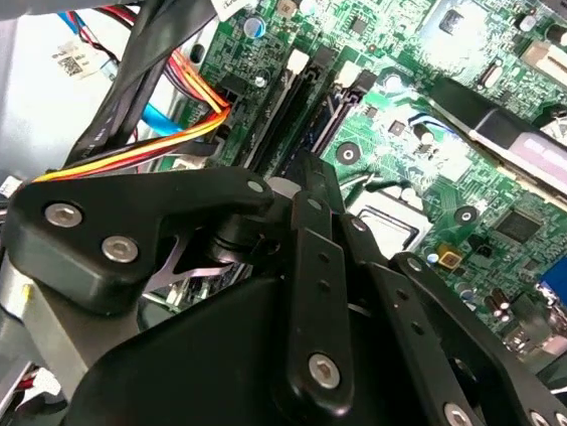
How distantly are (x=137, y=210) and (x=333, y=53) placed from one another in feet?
0.354

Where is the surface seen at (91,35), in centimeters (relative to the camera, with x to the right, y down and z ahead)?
(-6.6, -6.1, 13.4)

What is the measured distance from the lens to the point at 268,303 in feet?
0.268

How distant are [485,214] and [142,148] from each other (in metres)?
0.176

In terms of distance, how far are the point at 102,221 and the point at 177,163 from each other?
0.103 m

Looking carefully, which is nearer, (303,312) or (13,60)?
(303,312)

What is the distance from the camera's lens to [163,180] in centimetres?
9.6

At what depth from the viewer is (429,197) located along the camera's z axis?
0.209 m

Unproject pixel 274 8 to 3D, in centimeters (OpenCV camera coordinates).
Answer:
(-0.4, -8.5, 16.3)

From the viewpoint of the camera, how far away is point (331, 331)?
0.236 ft

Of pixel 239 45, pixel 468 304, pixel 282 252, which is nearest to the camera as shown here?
pixel 282 252

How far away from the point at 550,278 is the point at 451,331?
0.171 metres

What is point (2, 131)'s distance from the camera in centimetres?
21.1

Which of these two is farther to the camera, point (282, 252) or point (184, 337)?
point (282, 252)

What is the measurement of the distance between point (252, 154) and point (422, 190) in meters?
0.091

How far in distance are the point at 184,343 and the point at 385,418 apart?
1.44 inches

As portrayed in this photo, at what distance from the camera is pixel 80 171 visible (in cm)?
14.4

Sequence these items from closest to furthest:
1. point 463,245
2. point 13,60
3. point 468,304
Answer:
point 13,60
point 463,245
point 468,304

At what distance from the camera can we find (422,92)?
0.592 ft

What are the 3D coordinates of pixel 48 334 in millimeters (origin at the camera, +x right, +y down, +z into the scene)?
(-41, 21, 69)

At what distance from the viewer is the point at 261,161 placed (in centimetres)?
19.4

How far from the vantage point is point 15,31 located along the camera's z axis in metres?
0.186

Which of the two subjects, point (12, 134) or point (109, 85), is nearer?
point (109, 85)
